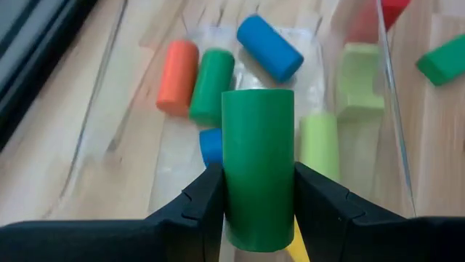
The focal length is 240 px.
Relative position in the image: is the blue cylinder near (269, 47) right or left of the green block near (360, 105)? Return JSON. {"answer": "left"}
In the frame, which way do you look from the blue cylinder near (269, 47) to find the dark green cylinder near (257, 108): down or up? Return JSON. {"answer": "down"}
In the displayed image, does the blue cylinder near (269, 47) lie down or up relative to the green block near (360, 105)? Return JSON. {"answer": "up"}
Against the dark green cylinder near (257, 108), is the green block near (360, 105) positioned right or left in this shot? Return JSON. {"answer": "right"}
